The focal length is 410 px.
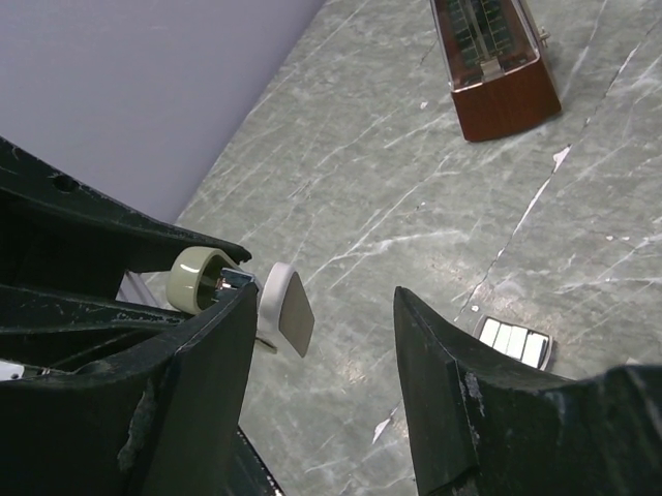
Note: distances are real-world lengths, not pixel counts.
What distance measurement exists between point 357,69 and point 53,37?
1.336 ft

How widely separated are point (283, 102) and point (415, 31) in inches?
8.97

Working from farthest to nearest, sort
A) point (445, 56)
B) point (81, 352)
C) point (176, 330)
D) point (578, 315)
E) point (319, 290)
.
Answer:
1. point (319, 290)
2. point (445, 56)
3. point (578, 315)
4. point (81, 352)
5. point (176, 330)

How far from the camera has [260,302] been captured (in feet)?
0.517

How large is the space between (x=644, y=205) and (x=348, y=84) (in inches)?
15.81

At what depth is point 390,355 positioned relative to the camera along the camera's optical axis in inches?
15.48

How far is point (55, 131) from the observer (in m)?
0.573

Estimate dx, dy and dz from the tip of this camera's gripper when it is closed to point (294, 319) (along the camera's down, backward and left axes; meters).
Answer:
(0.014, -0.028, 0.014)

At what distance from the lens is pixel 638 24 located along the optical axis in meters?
0.381

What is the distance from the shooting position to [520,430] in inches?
1.99

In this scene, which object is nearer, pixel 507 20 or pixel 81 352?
pixel 81 352

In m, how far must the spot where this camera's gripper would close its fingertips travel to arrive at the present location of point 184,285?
0.058

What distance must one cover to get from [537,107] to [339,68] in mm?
323

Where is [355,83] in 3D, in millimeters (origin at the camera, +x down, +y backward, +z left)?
(-230, -574, -24)

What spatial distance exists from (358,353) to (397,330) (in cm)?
28.6

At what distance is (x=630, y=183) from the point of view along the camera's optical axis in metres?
0.334

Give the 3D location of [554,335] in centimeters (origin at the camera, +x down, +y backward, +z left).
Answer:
(7.2, -32.3, -17.3)

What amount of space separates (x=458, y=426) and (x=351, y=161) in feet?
1.555

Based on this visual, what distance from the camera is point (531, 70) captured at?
1.150 ft

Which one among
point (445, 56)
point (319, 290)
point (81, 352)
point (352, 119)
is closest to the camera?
point (81, 352)

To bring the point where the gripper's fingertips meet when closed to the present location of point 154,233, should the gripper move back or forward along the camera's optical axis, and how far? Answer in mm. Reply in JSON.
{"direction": "forward", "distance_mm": 27}

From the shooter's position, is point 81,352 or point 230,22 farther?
point 230,22

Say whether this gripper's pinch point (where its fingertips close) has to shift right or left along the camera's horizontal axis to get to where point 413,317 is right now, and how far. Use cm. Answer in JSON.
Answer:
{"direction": "right", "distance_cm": 2.6}

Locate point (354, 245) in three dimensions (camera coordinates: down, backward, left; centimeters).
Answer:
(0.0, -46.7, -1.8)

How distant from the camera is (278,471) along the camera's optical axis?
0.411 meters

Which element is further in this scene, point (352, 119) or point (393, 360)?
point (352, 119)

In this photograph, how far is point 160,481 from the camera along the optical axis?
0.075 metres
